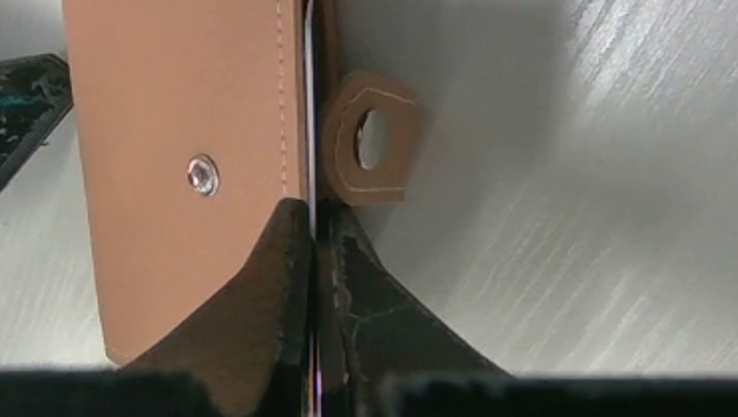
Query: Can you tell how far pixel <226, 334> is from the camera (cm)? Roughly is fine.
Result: 9 centimeters
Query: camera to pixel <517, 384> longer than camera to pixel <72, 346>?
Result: No
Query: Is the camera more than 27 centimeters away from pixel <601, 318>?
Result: No
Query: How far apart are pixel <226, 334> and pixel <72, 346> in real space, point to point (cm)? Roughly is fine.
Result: 19 centimeters
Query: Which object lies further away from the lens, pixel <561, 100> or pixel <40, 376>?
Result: Pixel <561, 100>
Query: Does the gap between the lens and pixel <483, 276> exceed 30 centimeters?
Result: No
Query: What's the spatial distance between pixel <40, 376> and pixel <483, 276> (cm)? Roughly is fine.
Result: 15 centimeters
